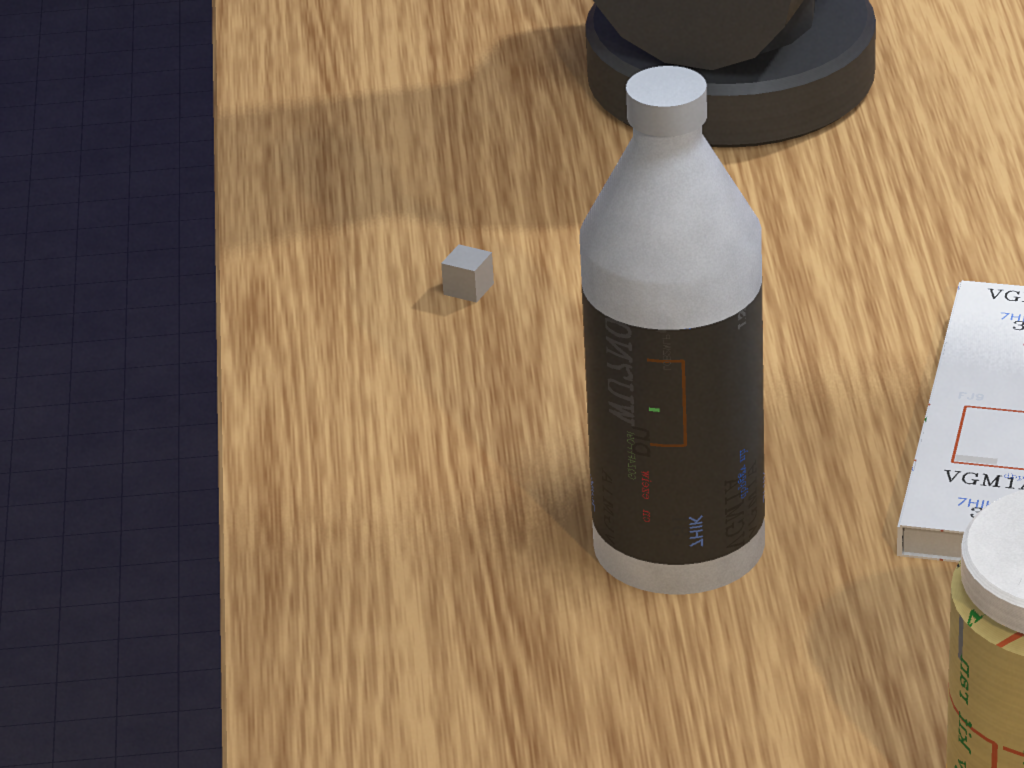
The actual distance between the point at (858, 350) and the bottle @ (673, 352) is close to 0.22 m.
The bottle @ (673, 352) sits 1.36 m from the camera.
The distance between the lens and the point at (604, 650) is 1.40 m.
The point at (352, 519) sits 1.48 m from the camera.
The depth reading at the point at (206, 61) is 3.71 m.
